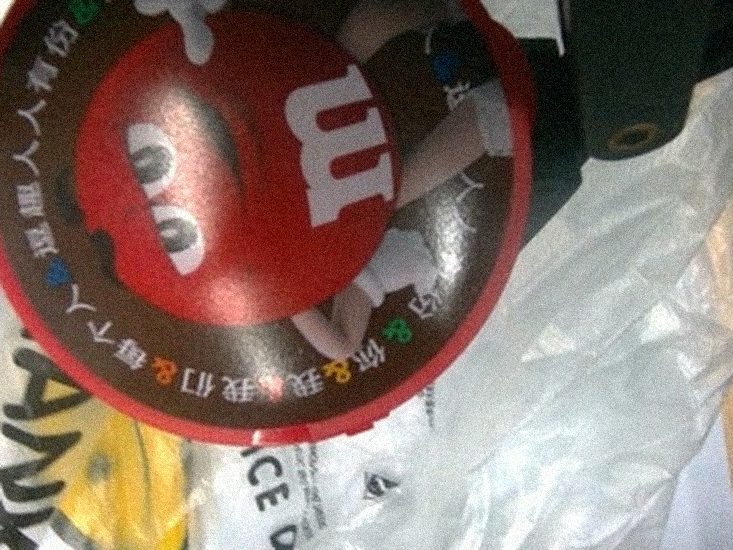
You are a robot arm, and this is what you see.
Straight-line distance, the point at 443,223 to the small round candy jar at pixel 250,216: 2.0 centimetres.
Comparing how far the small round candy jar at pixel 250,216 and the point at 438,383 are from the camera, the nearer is the small round candy jar at pixel 250,216.
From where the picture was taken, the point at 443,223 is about 5.4 centimetres away.
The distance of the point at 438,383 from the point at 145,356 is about 15.2 centimetres.
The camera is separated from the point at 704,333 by 15.6 centimetres.
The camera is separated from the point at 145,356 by 5.3 centimetres.
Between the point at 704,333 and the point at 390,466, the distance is 11.5 centimetres.
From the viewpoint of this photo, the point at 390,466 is 19.6 centimetres away.
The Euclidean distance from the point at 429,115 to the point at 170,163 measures 2.8 centimetres.
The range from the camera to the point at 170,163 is 5.1 centimetres.
